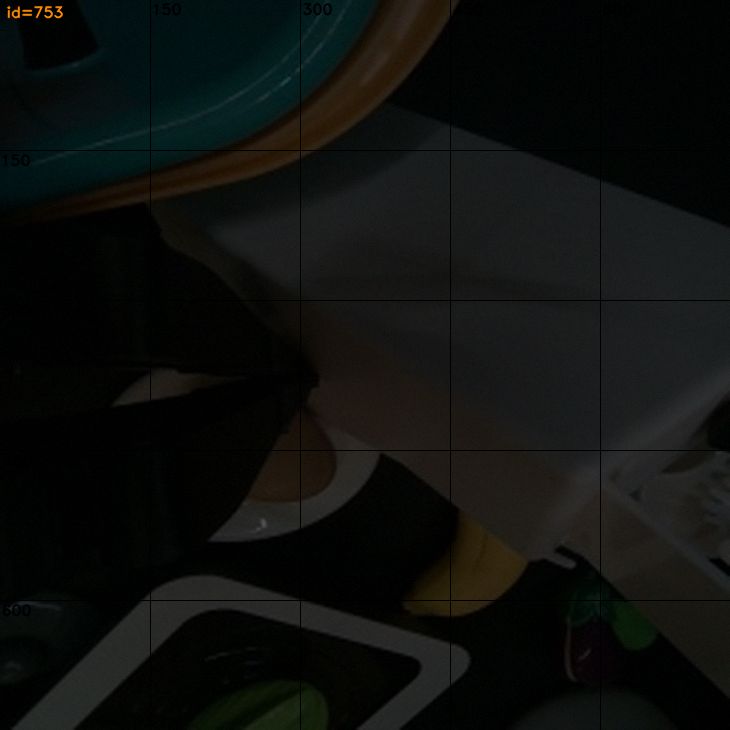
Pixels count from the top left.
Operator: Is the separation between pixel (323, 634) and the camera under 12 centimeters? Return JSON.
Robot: {"answer": false}
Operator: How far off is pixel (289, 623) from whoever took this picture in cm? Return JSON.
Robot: {"answer_cm": 22.5}
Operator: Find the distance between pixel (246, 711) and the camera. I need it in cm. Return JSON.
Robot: {"answer_cm": 21.2}
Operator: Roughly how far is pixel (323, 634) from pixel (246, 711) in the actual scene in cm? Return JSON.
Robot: {"answer_cm": 4.2}
